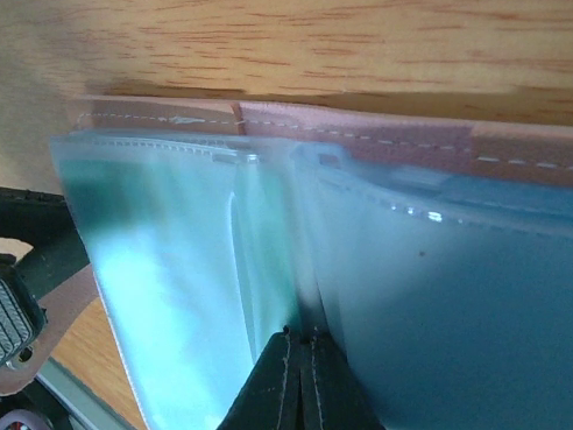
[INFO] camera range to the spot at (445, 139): 6 centimeters
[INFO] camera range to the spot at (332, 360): 8 centimeters
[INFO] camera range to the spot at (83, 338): 21 centimeters
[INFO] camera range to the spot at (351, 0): 6 centimeters
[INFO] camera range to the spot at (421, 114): 6 centimeters
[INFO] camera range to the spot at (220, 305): 10 centimeters
